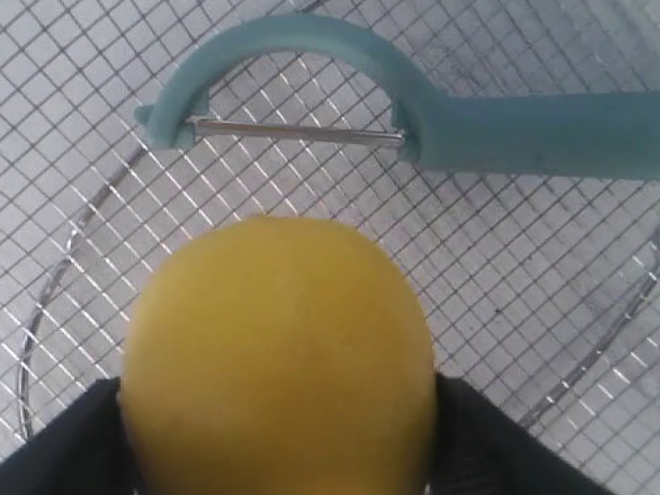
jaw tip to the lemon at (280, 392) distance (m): 0.028
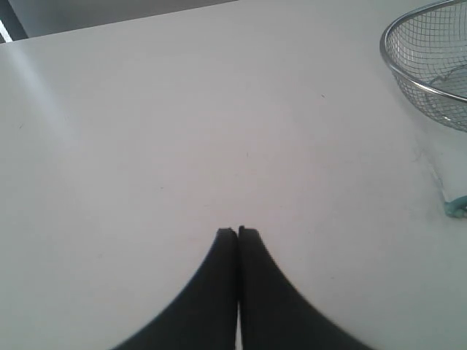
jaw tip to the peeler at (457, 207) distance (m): 0.223
